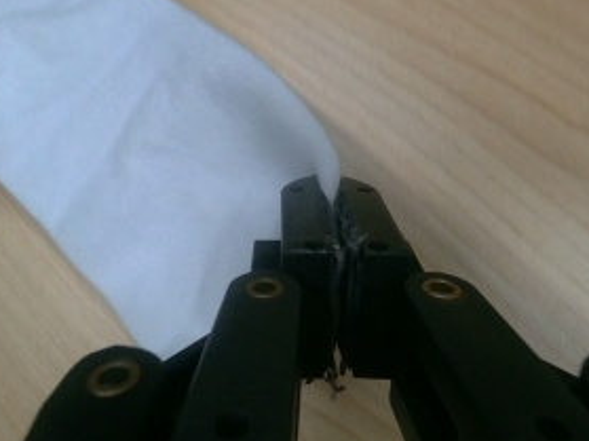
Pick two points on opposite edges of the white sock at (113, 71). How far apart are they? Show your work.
Actual size ≈ 9.0 cm
Edge pixels: (9, 186), (176, 4)
Size in the image = √((176 - 9)² + (186 - 4)²) = 247 px
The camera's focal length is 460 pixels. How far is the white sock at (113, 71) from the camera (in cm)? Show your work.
Depth = focal length · actual size / size in the image = 460 · 9.0 / 247 = 16.8 cm
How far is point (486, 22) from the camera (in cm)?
16.6
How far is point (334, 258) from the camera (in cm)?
7.9
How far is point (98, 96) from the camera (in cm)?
16.7
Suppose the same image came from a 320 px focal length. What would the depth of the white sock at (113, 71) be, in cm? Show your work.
Depth = focal length · actual size / size in the image = 320 · 9.0 / 247 = 11.7 cm
